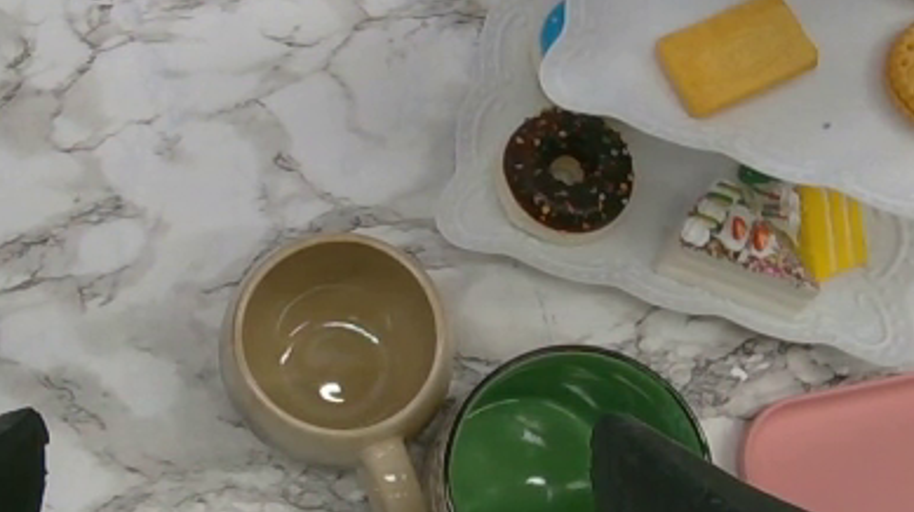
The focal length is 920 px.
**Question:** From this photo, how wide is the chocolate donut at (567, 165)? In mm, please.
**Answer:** 64 millimeters

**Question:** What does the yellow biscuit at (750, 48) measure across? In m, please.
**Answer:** 0.034 meters

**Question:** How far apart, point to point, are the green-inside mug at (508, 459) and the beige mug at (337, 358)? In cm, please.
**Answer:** 10.2 centimeters

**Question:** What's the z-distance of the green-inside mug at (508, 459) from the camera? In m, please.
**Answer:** 0.383 meters

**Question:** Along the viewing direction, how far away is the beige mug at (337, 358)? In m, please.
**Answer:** 0.444 meters

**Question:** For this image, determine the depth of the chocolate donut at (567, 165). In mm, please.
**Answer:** 464 millimeters

